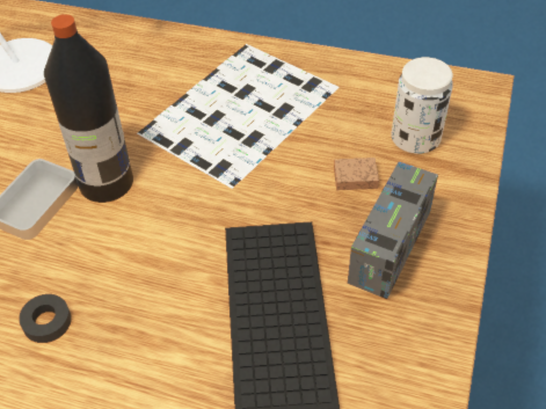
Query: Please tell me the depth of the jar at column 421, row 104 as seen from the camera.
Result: 115.7 cm
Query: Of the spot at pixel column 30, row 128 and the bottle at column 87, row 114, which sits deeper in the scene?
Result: the spot at pixel column 30, row 128
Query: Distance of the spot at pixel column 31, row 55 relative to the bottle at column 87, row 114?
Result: 43.1 cm
